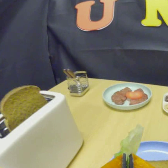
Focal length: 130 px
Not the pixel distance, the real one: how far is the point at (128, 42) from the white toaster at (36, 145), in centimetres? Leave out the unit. 72
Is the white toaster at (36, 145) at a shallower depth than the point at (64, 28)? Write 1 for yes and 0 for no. 1
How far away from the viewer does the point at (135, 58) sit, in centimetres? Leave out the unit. 69
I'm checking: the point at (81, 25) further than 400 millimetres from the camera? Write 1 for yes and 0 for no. 1
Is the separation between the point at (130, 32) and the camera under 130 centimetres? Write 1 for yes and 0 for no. 1
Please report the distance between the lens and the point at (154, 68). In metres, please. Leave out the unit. 0.64
